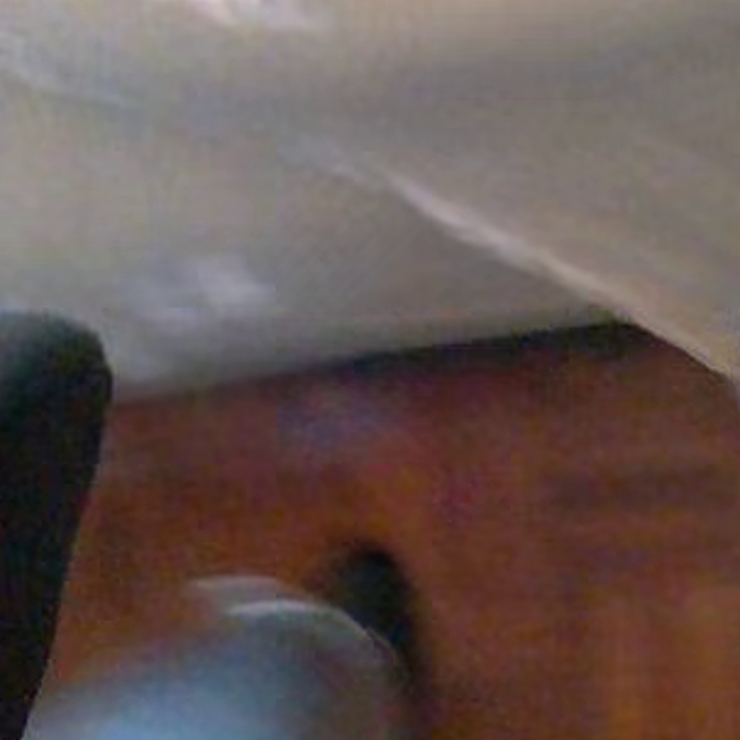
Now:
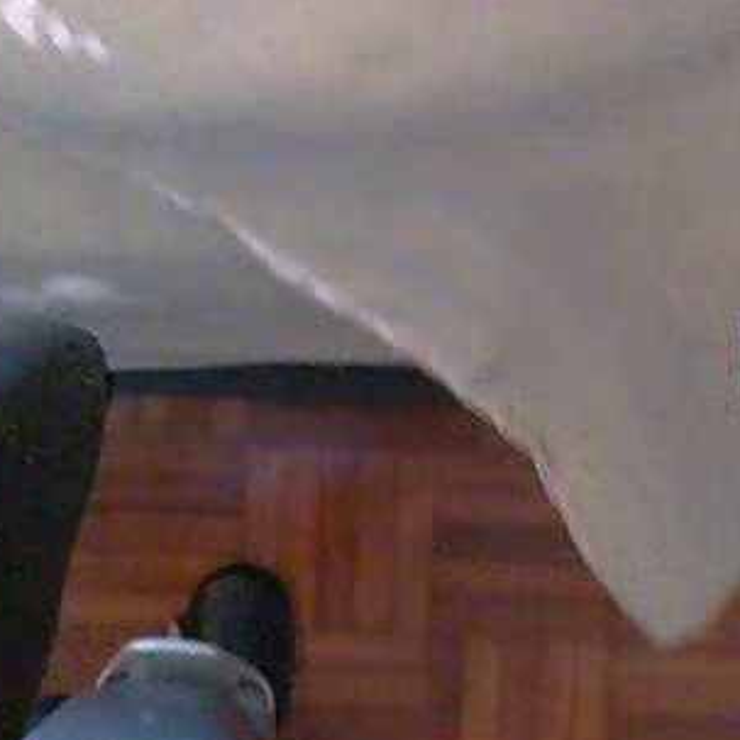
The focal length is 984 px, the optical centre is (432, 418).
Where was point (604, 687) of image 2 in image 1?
[735, 624]
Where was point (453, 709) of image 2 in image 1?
[593, 663]
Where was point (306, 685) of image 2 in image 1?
[445, 650]
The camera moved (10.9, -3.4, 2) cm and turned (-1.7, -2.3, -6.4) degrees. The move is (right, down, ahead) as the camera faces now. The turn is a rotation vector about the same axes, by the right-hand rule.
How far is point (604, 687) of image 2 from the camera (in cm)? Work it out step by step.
Same point in image 1: (735, 624)
Lens distortion: small
Corrected for the turn = (735, 624) rotated by (1.7, 2.3, 6.4) degrees = (753, 631)
Disparity in x = 753 - 604 = 149 px
Pixels from centre = 753 - 432 = 321 px
Depth = (focal length * move right - pixels from centre * move ahead) / disparity = (984 * 10.9 - 321 * 2) / 149 = (10725.6 - 642) / 149 = 10083.6 / 149 = 67.7 cm
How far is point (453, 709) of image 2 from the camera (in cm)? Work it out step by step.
Same point in image 1: (593, 663)
Lens distortion: small
Corrected for the turn = (593, 663) rotated by (1.7, 2.3, 6.4) degrees = (606, 652)
Disparity in x = 606 - 453 = 153 px
Pixels from centre = 606 - 432 = 174 px
Depth = (focal length * move right - pixels from centre * move ahead) / disparity = (984 * 10.9 - 174 * 2) / 153 = (10725.6 - 348) / 153 = 10377.6 / 153 = 67.8 cm
